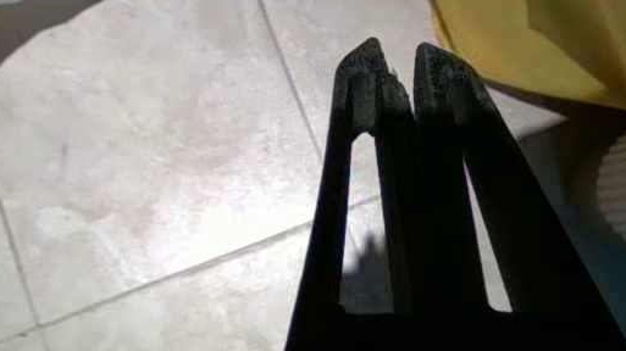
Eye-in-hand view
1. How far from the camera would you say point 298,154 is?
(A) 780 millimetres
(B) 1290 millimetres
A
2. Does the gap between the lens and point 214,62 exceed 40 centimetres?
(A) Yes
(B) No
A
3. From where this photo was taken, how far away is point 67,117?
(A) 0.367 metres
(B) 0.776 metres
B
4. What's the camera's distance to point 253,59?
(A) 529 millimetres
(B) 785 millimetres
B
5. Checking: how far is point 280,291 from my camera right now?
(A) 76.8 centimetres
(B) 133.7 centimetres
A
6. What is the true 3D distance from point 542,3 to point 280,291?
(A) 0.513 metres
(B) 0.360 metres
B
